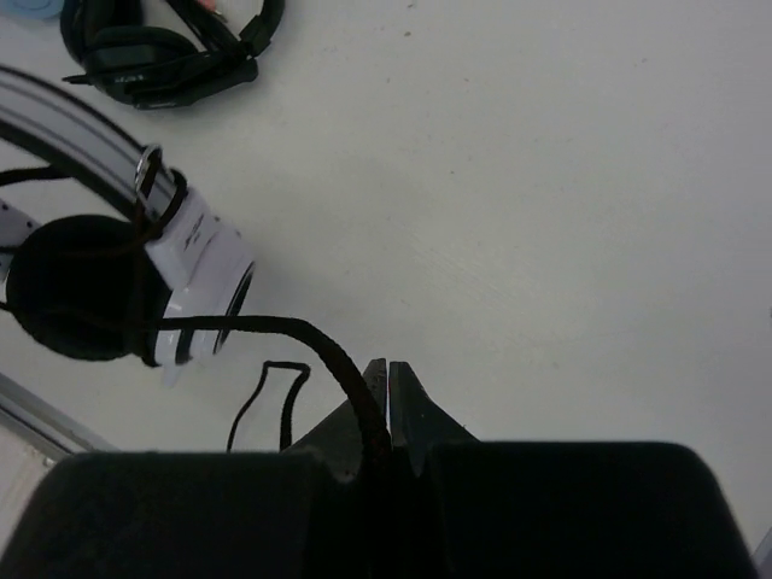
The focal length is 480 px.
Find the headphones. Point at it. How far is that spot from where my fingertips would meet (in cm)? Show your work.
Where the fingertips would meet: at (385, 367), depth ~ 14.9 cm
Headphones: at (148, 66), depth ~ 39.2 cm
Forward = object depth - fingertip depth = 39.2 - 14.9 = 24.3 cm
Right of the fingertips ~ -20.1 cm
Down from the fingertips ~ -21.2 cm
Straight-line distance = sqrt(forward**2 + right**2 + down**2) = sqrt(24.3**2 + (-20.1)**2 + (-21.2)**2) = 38.0 cm
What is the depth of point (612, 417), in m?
0.441
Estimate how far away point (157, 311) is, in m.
0.292
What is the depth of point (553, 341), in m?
0.443
